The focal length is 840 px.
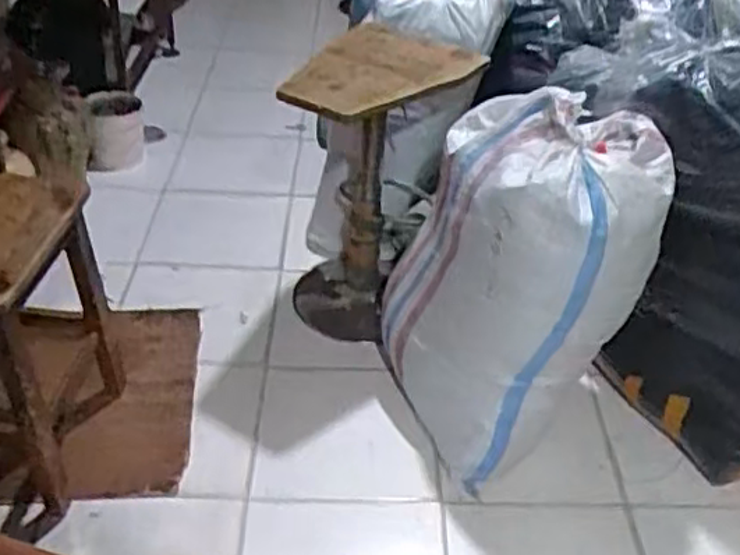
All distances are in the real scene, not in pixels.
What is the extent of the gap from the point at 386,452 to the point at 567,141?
78.7 cm

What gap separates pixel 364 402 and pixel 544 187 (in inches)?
30.85

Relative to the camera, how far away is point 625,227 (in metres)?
1.609

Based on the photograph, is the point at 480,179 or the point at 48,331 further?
the point at 48,331

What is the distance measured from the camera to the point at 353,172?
2.496m

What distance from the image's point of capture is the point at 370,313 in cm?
224.6

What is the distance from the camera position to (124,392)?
6.950ft

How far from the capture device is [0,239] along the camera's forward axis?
1.593 m

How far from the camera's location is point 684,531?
1.804 meters

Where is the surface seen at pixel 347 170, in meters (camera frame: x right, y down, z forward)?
(-0.065, -0.316, 2.496)

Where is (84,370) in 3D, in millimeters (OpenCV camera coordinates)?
(-703, 229, 2112)

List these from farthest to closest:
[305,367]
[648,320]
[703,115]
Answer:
[305,367] → [648,320] → [703,115]

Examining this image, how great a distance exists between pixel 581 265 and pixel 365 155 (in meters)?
0.988

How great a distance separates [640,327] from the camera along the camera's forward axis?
193.8 cm

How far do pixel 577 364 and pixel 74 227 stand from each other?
1.116 metres

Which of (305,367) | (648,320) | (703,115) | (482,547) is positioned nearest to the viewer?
(703,115)

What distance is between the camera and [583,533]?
5.664 feet

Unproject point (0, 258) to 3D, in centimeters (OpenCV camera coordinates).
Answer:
(-67.4, -3.4, 157.3)

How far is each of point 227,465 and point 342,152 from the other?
3.682ft

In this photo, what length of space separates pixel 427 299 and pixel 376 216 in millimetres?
484

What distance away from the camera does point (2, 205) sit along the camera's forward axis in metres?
1.724

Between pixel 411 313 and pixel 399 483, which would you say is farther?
pixel 411 313
